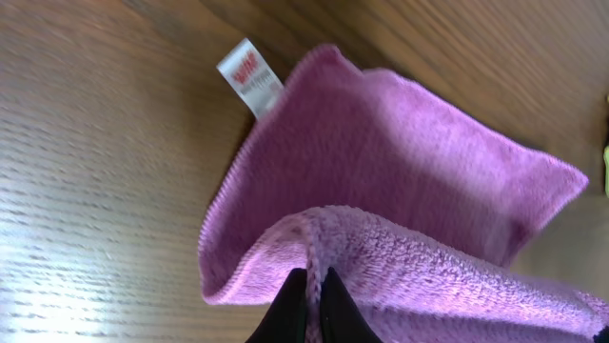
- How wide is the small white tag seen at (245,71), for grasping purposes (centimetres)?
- 2 cm.
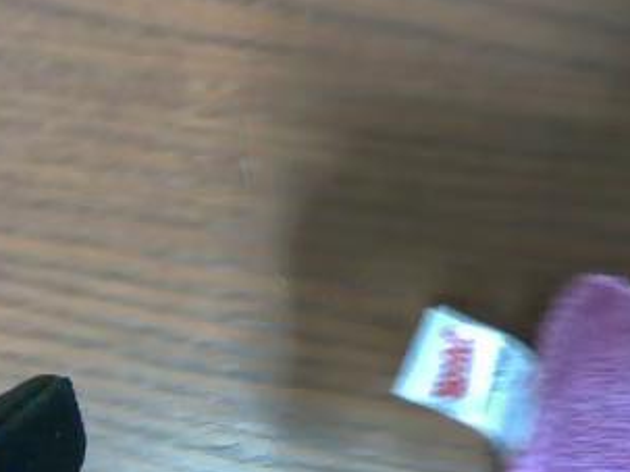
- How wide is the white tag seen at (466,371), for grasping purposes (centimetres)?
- 3 cm.
